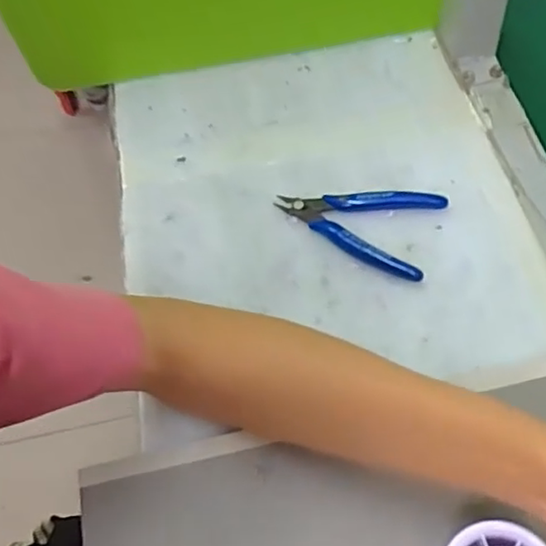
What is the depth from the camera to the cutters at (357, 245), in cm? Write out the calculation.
Edge pixels: (274, 203), (448, 200)
Actual span parallel to the image plane ≈ 12.7 cm
Apparent span = √((448 − 274)² + (203 − 200)²) = 174 px
Focal length ≈ 650 px
Depth = focal length × actual span / apparent span = 650 × 12.7 / 174 = 47.4 cm
